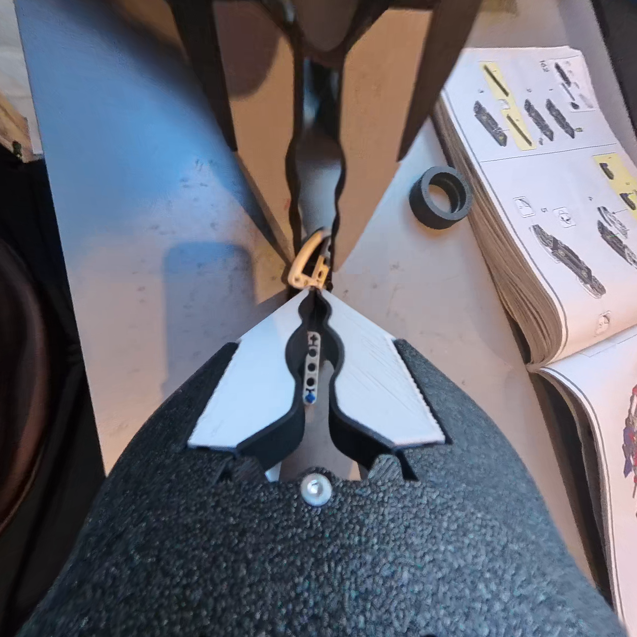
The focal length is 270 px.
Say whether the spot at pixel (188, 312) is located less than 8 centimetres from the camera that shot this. no
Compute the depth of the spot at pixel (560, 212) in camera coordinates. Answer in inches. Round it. Maybe 8 inches.
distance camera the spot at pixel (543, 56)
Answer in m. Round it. About 0.25 metres from the camera.
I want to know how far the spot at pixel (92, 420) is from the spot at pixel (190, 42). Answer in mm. I'd say 251 millimetres.
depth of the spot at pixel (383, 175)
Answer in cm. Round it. The camera is 11 centimetres from the spot at pixel (383, 175).
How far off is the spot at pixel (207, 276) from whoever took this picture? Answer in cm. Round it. Somewhere near 15 centimetres.
